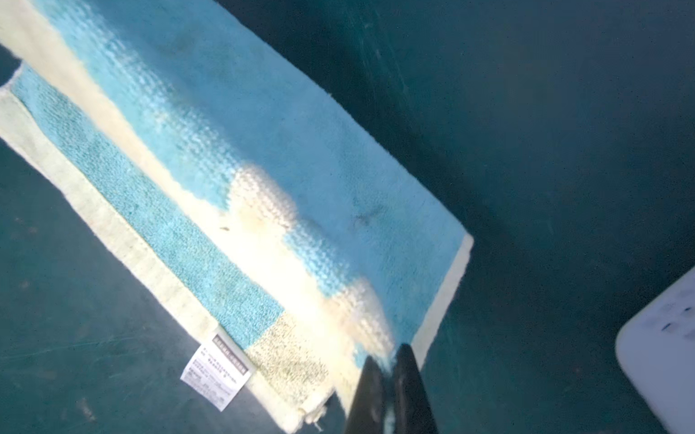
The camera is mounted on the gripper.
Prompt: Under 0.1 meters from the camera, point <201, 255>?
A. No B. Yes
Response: A.

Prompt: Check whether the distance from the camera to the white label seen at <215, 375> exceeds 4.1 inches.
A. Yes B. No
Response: A.

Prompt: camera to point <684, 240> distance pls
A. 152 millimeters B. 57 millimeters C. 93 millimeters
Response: A.

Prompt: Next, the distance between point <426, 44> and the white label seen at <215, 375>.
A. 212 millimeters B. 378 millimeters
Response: A.

